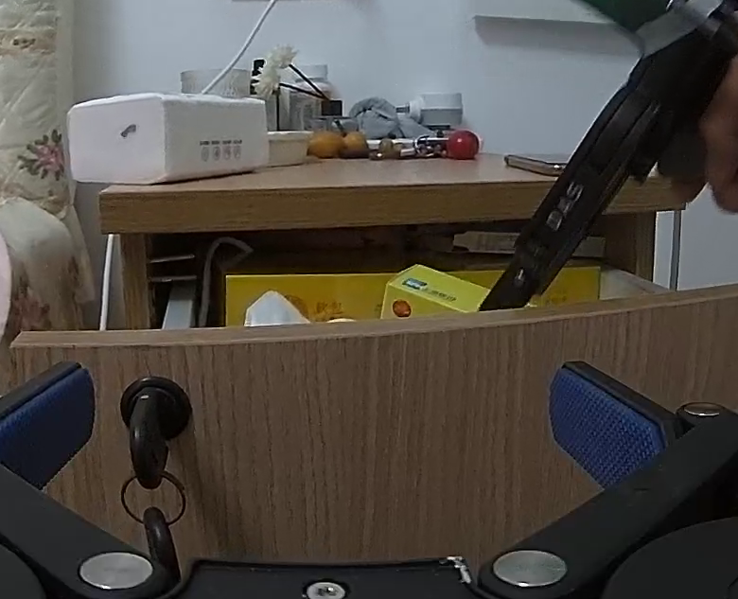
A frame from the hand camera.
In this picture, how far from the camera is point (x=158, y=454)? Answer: I'd estimate 19.3 cm.
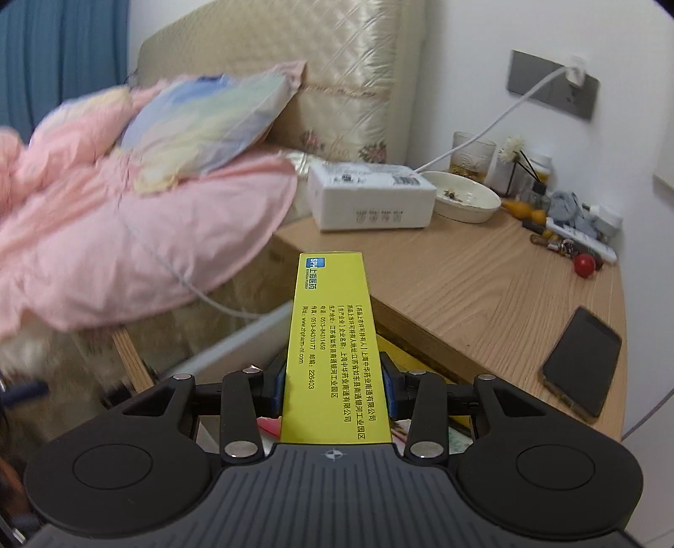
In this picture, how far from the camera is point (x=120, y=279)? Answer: I'd estimate 31.9 cm.
